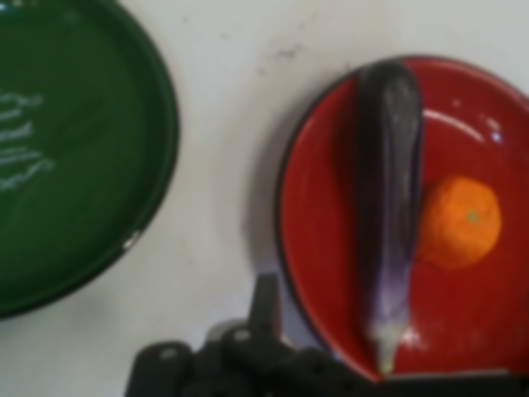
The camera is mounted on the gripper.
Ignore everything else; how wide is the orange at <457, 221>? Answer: ~5.2 cm
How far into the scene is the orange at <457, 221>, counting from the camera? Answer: ~37.3 cm
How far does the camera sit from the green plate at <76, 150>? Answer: ~35.8 cm
